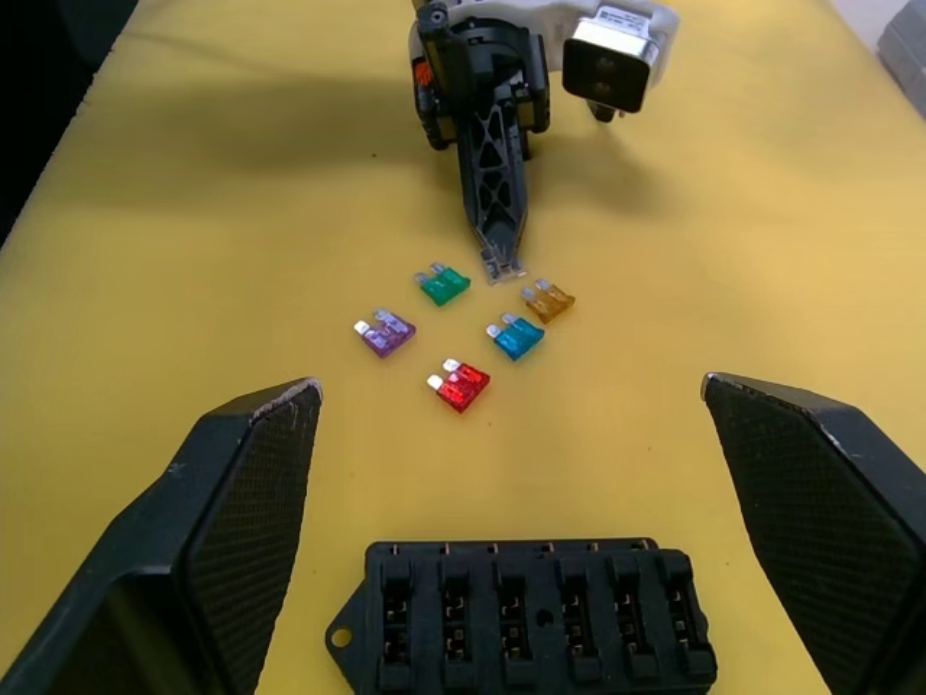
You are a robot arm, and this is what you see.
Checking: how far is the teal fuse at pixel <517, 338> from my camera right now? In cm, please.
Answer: 22.2 cm.
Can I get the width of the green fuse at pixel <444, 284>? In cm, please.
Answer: 1.7 cm.
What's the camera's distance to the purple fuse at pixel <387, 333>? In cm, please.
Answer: 22.2 cm.
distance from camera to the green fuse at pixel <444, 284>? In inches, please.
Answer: 9.5 in.
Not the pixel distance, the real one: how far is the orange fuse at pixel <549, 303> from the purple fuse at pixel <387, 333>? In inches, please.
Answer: 2.7 in.
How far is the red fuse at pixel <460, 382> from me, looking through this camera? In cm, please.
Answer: 20.9 cm.
